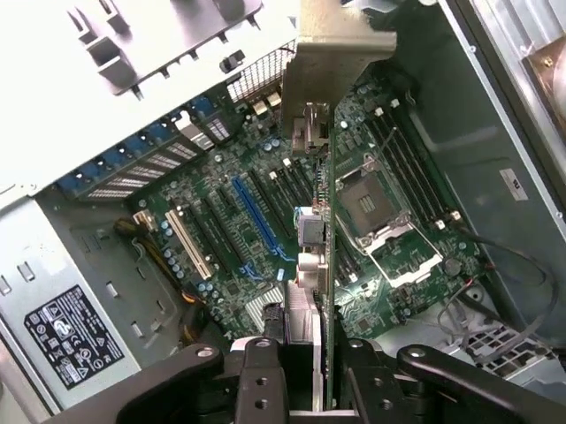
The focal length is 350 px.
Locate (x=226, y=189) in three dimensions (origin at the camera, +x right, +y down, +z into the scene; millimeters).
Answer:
(-62, -30, 394)

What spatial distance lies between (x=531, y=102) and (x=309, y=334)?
0.46 metres

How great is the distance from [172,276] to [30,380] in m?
0.16

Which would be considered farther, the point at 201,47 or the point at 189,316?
the point at 201,47

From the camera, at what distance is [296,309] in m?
0.13

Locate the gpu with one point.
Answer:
(328, 291)

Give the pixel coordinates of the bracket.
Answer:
[332,66]

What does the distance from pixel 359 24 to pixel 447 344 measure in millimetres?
428

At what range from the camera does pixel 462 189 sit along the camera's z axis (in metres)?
0.38

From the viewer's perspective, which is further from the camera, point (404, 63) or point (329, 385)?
point (404, 63)

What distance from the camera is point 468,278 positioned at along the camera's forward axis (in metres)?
0.40

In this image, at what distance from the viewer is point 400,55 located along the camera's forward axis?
34.6 centimetres

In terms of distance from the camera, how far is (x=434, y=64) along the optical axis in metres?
0.30

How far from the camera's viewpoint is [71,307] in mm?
252

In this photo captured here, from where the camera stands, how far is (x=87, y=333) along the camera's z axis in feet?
0.83

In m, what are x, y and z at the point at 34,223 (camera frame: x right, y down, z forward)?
(-0.179, 0.005, 0.249)

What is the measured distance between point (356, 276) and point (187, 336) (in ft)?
0.62

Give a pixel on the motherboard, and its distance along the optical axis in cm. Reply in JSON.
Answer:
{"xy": [266, 176], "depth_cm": 39.4}

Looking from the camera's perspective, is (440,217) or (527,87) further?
(527,87)

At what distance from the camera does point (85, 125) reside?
40.5cm
